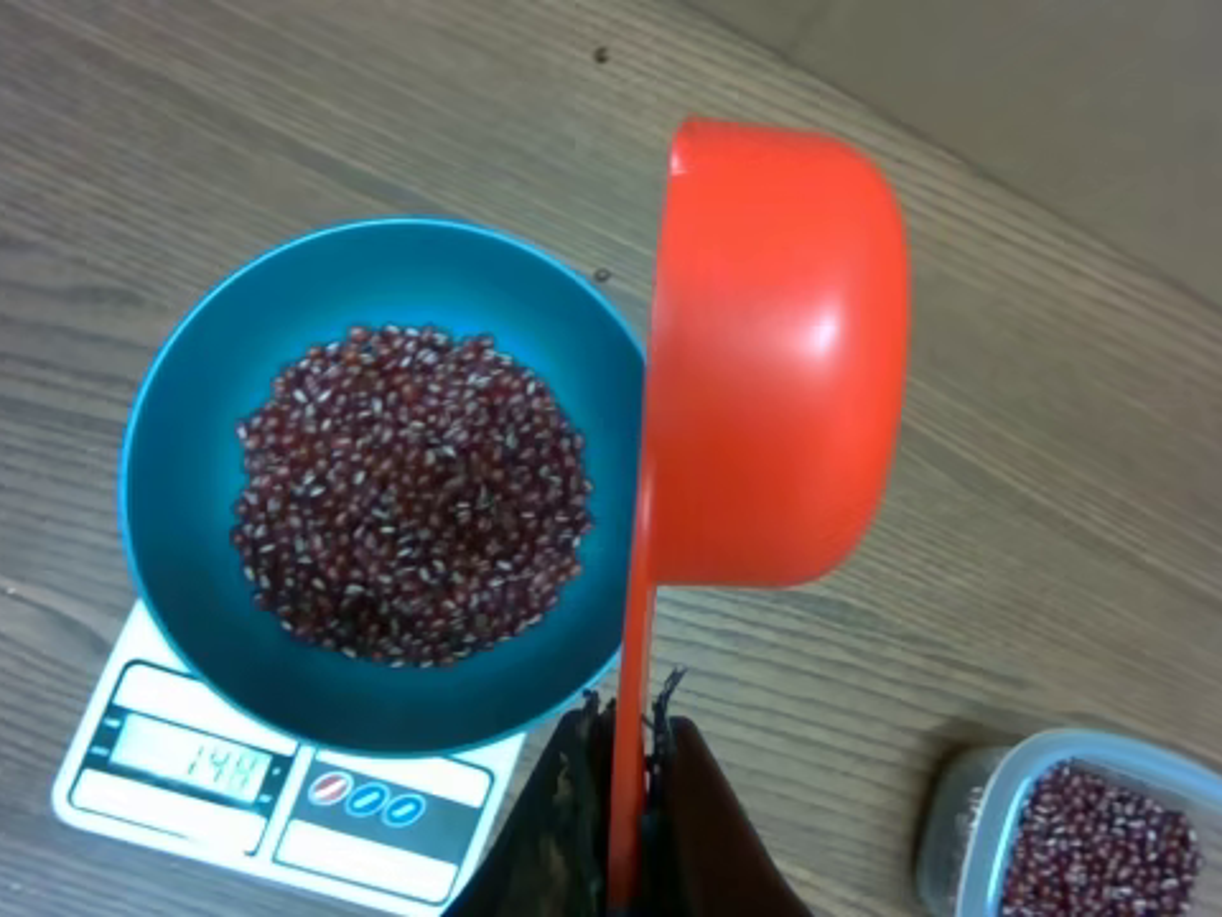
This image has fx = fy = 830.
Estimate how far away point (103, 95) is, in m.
0.34
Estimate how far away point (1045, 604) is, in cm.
42.6
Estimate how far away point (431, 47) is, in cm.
38.1
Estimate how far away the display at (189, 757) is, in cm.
28.6
